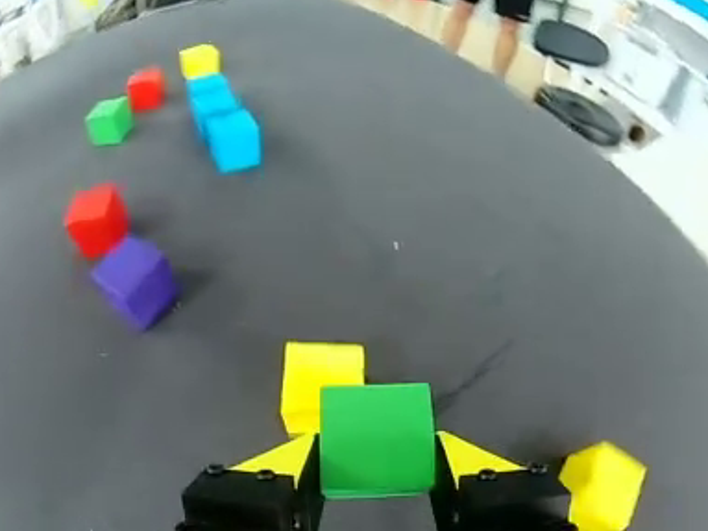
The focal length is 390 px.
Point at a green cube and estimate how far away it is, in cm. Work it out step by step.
Location: (376, 443)
Edge pixels: (321, 443), (434, 439)
Size in pixels = sqrt((434 - 321)^2 + (443 - 439)^2) = 113 px
Physical size ≈ 2.9 cm
Depth = focal length * physical size / size in pixels = 390 * 2.9 / 113 = 10.0 cm
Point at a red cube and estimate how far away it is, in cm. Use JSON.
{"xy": [97, 217], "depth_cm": 16.7}
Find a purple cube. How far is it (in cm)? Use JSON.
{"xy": [134, 276], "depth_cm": 15.1}
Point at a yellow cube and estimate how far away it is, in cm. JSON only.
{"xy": [315, 365], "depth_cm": 14.3}
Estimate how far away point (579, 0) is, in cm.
265.9
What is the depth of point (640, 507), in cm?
15.2
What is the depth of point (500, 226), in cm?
24.9
